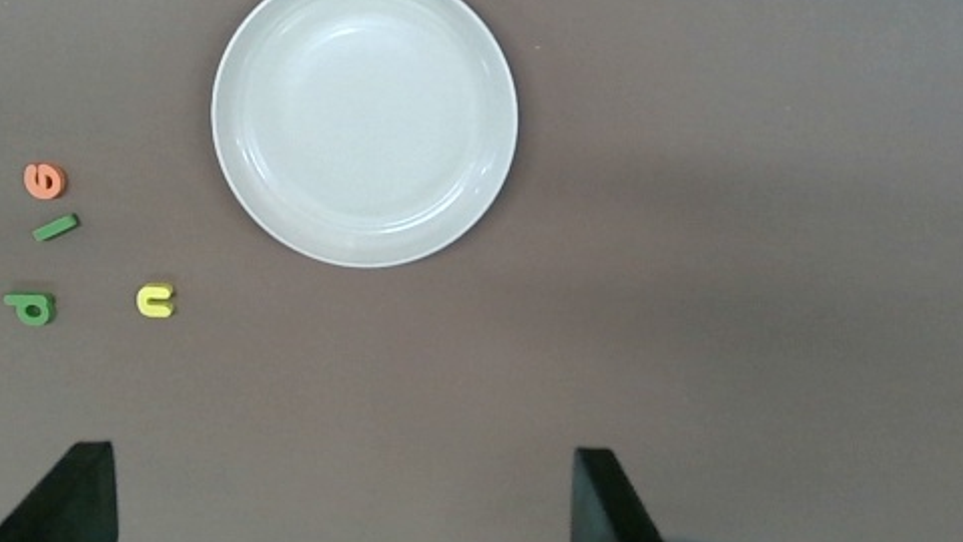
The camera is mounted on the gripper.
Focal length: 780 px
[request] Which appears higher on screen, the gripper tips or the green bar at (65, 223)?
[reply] The green bar at (65, 223).
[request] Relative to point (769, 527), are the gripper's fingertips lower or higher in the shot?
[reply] Higher.
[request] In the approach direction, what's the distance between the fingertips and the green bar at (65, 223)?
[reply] 387 mm.
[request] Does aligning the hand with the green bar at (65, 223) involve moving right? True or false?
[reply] False.
